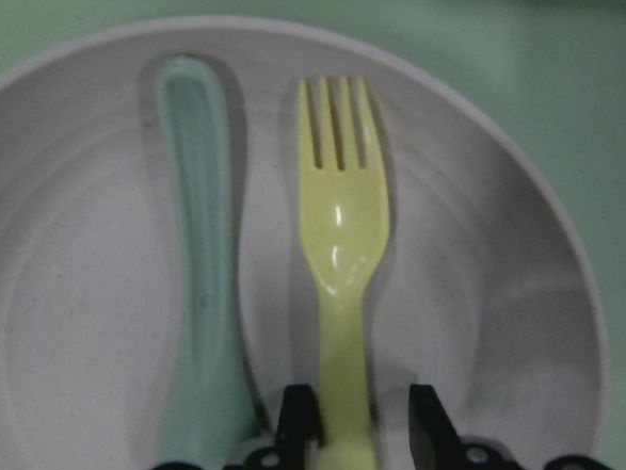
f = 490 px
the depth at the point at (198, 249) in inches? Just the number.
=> 5.5
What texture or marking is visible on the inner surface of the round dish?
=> The inner surface of the dish bears faint concentric rings.
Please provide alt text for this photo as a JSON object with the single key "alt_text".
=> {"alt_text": "A fork and another utensil lying in a round dish, with dark gripper fingers at the lower edge."}
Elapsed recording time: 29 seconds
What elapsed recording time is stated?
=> The stated elapsed recording time is 29 seconds.
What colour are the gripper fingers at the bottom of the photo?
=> Black or very dark grey.
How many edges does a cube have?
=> A cube has twelve edges.
